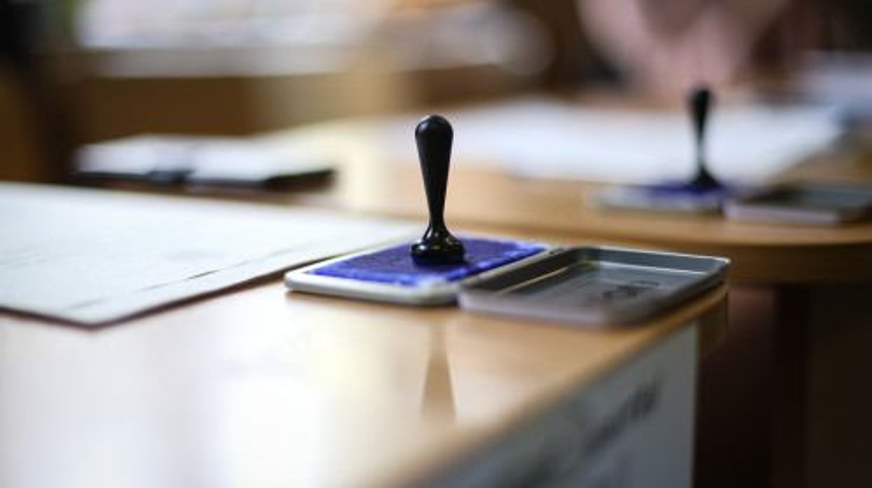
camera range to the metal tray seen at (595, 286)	72 centimetres
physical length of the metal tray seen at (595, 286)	11 centimetres
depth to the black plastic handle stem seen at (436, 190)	75 centimetres
